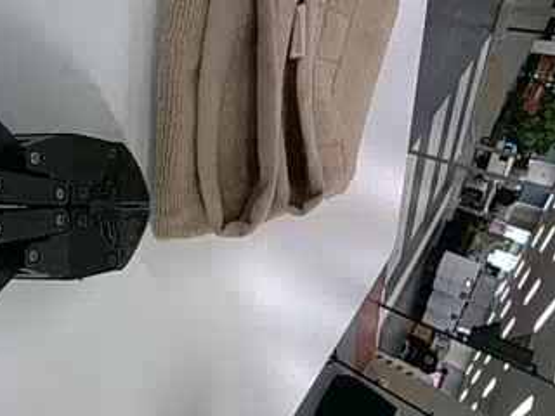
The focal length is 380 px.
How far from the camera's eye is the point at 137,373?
1.003ft

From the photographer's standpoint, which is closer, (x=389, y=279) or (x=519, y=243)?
(x=389, y=279)

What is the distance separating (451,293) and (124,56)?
29.089 ft

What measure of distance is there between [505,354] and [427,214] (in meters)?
2.468

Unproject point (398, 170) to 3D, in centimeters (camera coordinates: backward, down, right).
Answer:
(-64.9, -6.4, 20.8)

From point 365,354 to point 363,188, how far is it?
580.3cm

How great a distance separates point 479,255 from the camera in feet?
27.921

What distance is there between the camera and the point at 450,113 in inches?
196.63

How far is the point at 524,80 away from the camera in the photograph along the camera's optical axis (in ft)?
32.507

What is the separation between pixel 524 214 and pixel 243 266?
9.851 m

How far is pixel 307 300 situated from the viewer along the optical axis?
54.5 centimetres

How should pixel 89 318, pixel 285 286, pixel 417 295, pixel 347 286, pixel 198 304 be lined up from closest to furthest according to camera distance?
pixel 89 318 < pixel 198 304 < pixel 285 286 < pixel 347 286 < pixel 417 295

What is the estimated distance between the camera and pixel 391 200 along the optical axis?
27.17 inches

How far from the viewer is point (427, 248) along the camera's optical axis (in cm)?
750.4

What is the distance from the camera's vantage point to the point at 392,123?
545 millimetres

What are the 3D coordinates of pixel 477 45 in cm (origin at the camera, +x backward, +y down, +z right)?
(-504.7, -219.4, 270.4)

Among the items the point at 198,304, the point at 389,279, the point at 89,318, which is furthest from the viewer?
the point at 389,279

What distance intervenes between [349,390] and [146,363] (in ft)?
14.944

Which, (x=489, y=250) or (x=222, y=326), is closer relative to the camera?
(x=222, y=326)

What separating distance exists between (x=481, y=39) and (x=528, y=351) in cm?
397.5

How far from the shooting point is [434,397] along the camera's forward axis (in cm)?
549.1

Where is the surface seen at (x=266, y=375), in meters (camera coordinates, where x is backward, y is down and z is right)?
(-0.516, 0.230, -0.016)

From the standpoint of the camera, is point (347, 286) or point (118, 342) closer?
point (118, 342)
